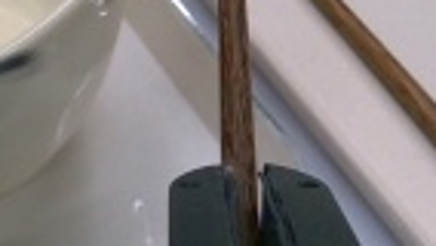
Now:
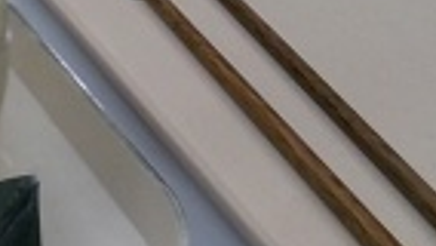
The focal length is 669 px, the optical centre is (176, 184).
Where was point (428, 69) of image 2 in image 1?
out of view
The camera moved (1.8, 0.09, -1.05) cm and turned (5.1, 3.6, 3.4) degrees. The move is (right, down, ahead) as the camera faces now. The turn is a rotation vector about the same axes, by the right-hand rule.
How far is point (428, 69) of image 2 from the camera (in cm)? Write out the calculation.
Same point in image 1: out of view, so can't triangulate
Depth: about 22.3 cm
